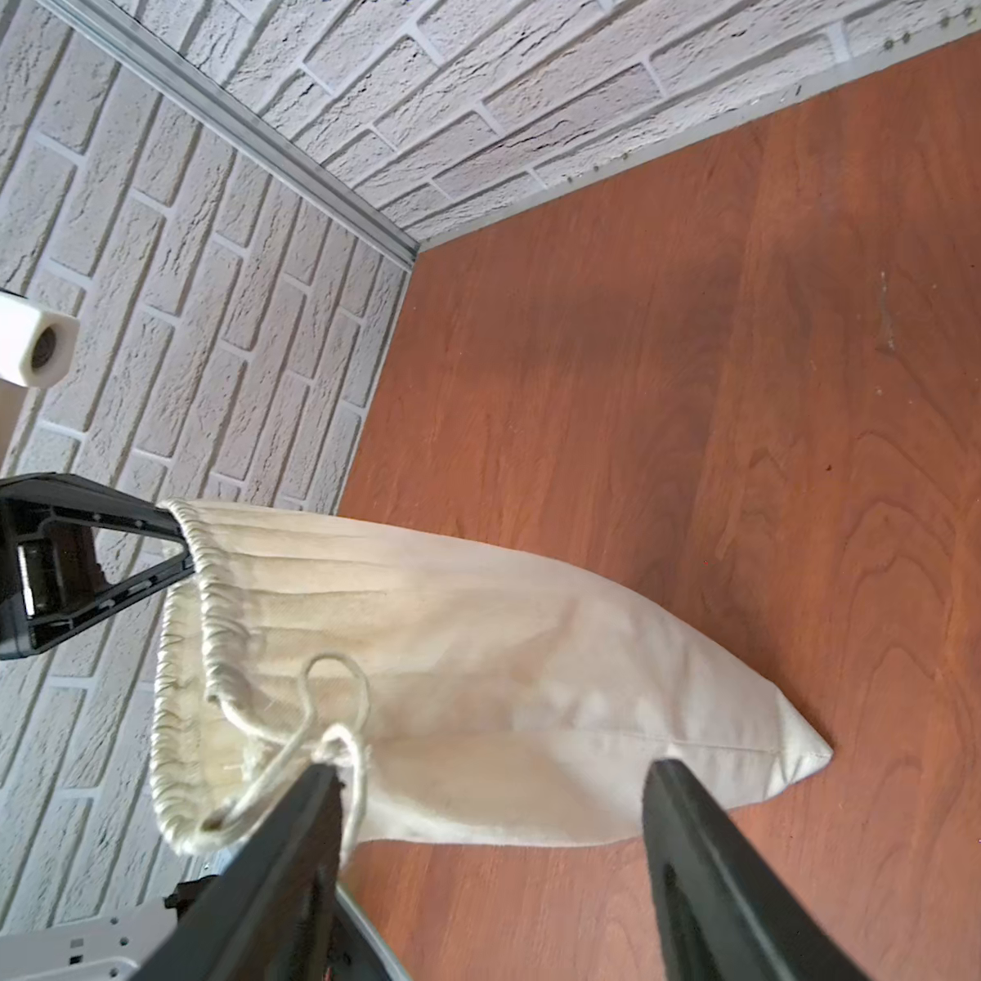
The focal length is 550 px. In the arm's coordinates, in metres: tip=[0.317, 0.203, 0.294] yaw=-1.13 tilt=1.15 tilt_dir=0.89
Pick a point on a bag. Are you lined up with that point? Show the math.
Bag: at (517, 683)
Going straight down, the gripper lands at: (893, 805)
Error right in the image ≈ -0.067 m
Error up in the image ≈ 0.035 m
Image right, in the arm's axes = (cos(yaw), sin(yaw)) = (cos(-1.13), sin(-1.13)) = (0.427, -0.904)
Image up, in the arm's axes = (-sin(yaw), cos(yaw)) = (0.904, 0.427)
Move = error right · image right + error up · image up = -0.067 · (0.427, -0.904) + 0.035 · (0.904, 0.427) = (0.003, 0.076) m
New position = tip + move = (0.317, 0.203) + (0.003, 0.076) = (0.320, 0.279) m
Length of the move = √(0.003² + 0.076²) = 0.076 m
Lined up (within 0.02 m)? 0.076 ≥ 0.02, so no
